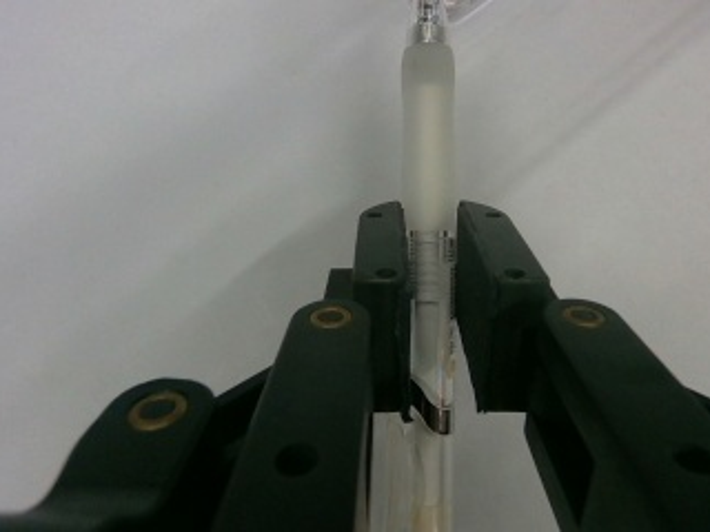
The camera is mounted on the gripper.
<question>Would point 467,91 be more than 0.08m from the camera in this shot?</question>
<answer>yes</answer>
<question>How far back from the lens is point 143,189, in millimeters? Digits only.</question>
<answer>135</answer>
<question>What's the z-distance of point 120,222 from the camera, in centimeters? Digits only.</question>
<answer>13.5</answer>
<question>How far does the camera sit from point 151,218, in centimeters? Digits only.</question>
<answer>13.5</answer>
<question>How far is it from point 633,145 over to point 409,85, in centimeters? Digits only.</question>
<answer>7.7</answer>
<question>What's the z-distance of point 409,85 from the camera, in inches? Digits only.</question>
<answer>3.7</answer>
